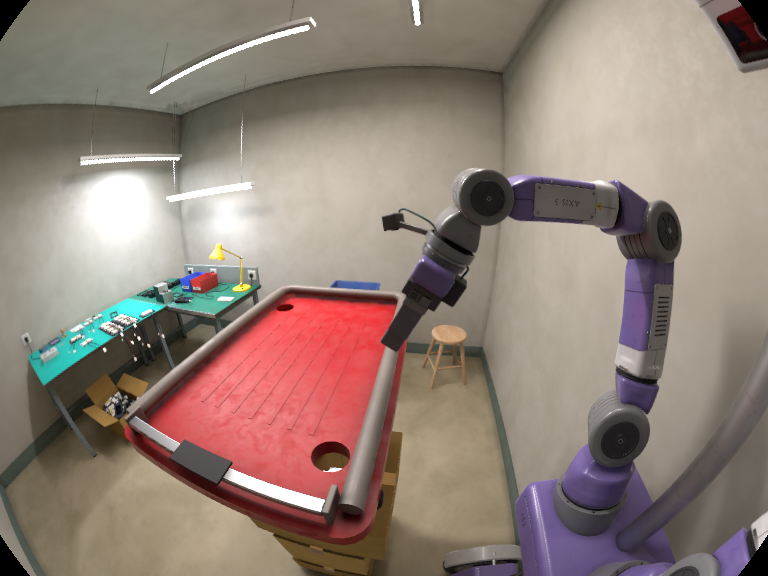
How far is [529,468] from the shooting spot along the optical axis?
105.6 cm

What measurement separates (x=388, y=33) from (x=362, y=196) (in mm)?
1365

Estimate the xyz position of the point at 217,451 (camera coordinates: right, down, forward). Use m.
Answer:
(-0.244, 0.240, 0.302)

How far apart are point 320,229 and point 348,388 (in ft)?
7.04

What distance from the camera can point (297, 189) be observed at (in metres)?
2.33

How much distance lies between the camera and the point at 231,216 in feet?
8.26

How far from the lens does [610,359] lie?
0.66 metres

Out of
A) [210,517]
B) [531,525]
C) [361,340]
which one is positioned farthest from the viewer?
[210,517]

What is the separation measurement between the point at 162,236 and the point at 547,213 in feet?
11.27

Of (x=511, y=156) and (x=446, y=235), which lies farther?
(x=511, y=156)

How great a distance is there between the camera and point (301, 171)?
2266mm

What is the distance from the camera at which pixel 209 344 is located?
517mm

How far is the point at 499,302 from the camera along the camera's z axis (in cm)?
212.1

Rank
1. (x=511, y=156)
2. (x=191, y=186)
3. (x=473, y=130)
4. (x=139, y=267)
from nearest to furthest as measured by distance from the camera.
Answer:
(x=511, y=156), (x=473, y=130), (x=139, y=267), (x=191, y=186)

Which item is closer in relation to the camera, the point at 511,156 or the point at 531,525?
the point at 531,525

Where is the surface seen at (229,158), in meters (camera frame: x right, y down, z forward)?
(-1.590, -1.333, 2.306)

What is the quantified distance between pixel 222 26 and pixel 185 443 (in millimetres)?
2037

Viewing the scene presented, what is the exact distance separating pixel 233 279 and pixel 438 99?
2435 mm

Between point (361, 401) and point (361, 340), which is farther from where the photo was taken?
point (361, 340)

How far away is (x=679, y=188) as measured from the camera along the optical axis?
1.165 feet

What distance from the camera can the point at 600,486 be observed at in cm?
25.9

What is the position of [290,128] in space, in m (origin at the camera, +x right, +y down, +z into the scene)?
(-0.860, -1.466, 2.137)

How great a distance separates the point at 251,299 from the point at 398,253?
1707 mm
